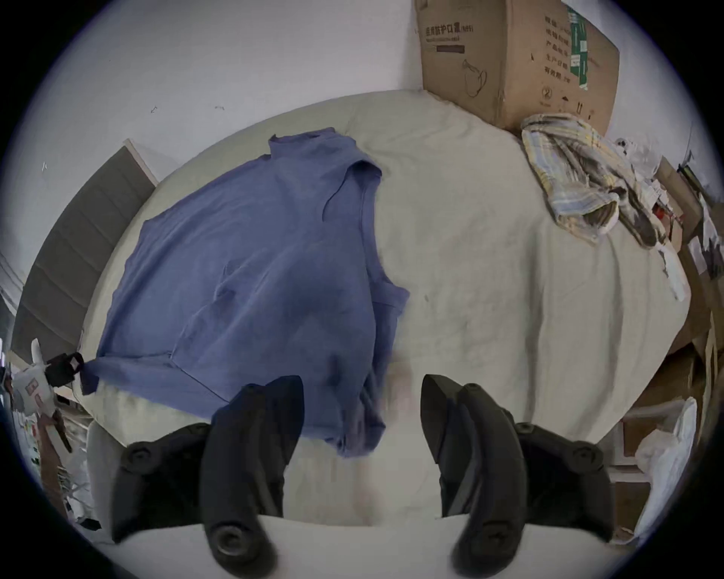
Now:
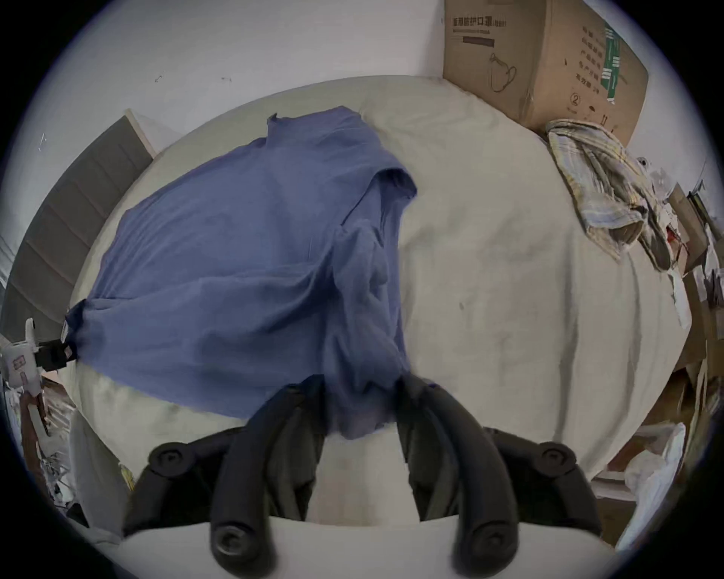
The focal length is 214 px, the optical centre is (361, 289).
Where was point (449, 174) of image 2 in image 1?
[421, 185]
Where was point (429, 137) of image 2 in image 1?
[405, 151]
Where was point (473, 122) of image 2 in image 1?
[450, 130]
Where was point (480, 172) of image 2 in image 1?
[451, 178]
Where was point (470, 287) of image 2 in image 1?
[434, 282]
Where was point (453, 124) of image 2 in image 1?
[429, 136]
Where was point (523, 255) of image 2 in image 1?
[488, 250]
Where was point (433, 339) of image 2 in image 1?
[401, 327]
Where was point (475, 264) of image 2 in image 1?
[439, 262]
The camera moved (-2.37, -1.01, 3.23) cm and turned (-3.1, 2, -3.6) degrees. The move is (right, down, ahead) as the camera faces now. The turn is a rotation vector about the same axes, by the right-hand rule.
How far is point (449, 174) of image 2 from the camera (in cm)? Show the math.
Match in image 1: (421, 185)
Lens distortion: too large to triangulate
Estimated depth ≈ 20.5 cm
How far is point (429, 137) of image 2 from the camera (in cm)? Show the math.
Match in image 1: (405, 151)
Lens distortion: too large to triangulate
Estimated depth ≈ 25.0 cm
